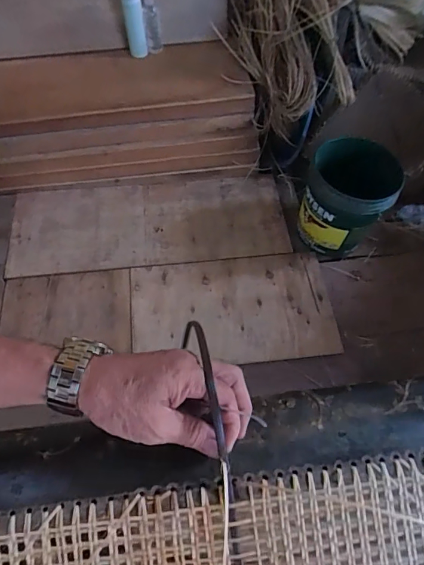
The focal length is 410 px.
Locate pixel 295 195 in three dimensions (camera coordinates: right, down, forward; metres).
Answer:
(0.338, -0.352, 1.649)

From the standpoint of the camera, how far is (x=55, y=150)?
4.993ft

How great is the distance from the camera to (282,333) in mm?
1327

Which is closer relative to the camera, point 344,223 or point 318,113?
point 344,223

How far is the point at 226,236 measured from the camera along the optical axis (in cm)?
150.9

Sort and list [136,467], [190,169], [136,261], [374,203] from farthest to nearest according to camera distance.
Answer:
[190,169] > [136,261] > [374,203] > [136,467]

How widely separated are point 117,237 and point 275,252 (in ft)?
1.892

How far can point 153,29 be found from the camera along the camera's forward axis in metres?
1.605

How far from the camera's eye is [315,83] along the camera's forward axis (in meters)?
1.358

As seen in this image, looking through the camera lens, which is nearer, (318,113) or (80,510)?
(80,510)

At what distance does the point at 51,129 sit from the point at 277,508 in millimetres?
1527

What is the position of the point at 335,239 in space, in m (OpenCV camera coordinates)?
(0.419, -0.146, 1.383)

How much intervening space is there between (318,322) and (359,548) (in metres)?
1.030

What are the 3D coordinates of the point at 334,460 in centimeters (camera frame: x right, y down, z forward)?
(10.4, 15.0, 34.5)

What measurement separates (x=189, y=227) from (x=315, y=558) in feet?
4.183

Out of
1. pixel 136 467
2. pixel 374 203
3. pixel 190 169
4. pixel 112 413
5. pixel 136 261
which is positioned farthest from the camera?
pixel 190 169

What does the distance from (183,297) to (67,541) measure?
3.557 feet

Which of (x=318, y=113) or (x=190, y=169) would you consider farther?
(x=190, y=169)

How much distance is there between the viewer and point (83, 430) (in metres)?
0.376

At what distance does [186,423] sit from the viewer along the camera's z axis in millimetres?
329

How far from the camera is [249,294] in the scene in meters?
1.383

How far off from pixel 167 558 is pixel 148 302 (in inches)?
42.91

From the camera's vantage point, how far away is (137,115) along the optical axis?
142.9 cm
